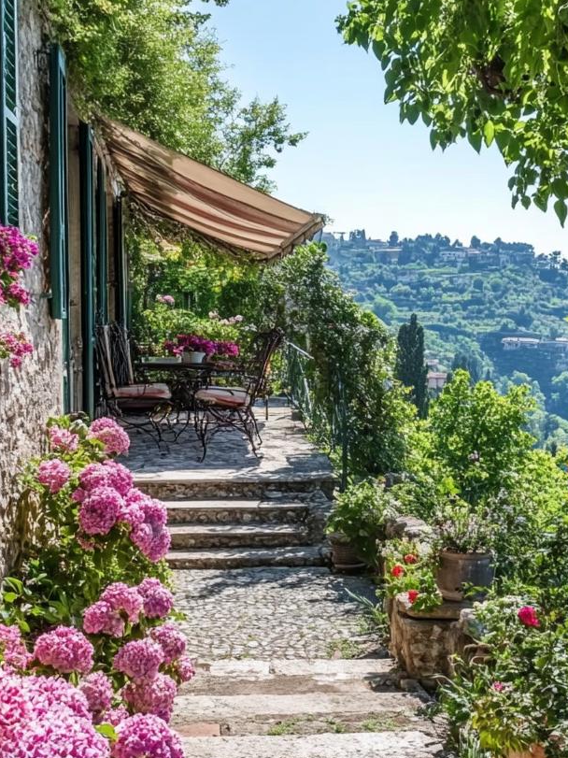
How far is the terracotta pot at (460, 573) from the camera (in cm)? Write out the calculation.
Edges: (434, 576), (494, 576)
True size ≈ 33.5 cm
Size in pixels = 494 − 434 = 60 px
Focal length ≈ 970 px
Depth = focal length × true size / size in pixels = 970 × 33.5 / 60 = 541.6 cm
